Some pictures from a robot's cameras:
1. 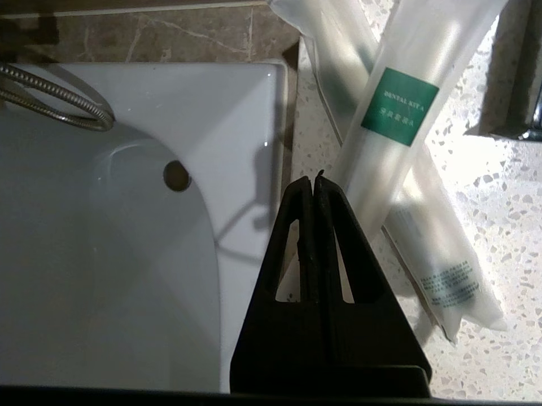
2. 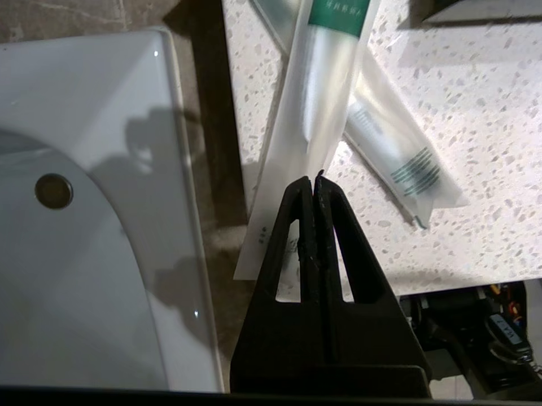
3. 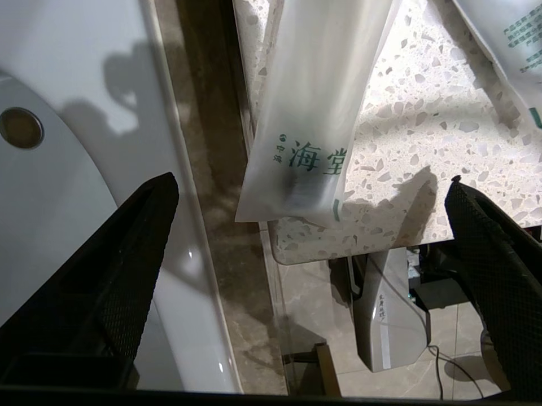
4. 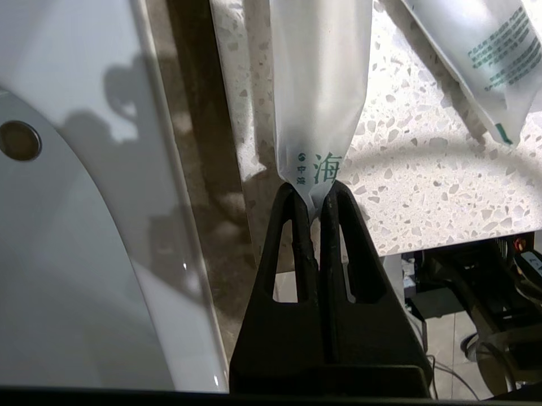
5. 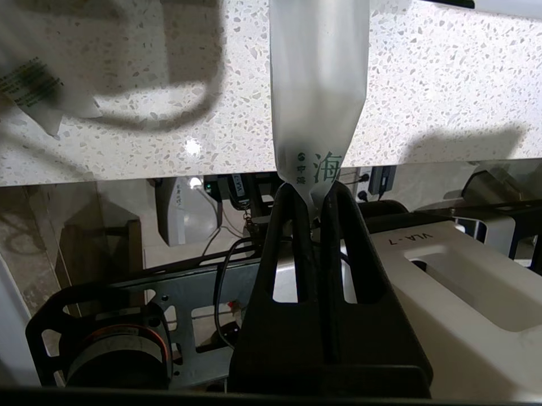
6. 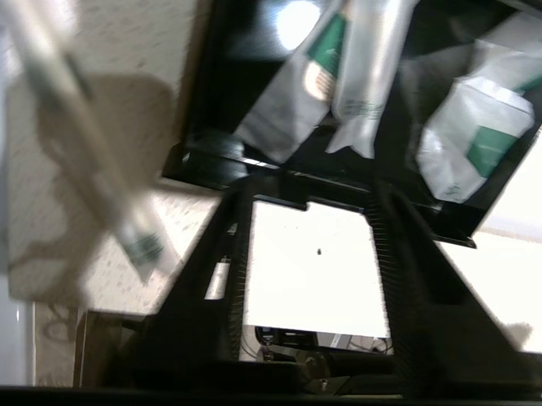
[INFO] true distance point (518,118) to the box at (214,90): 17.8cm
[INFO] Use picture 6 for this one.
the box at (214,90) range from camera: 22.5cm
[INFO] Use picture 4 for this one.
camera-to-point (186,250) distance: 42.9cm
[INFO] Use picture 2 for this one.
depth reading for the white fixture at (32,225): 90.2cm
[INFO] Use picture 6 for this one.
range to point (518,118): 20.7cm
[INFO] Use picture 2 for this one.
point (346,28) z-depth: 17.1cm
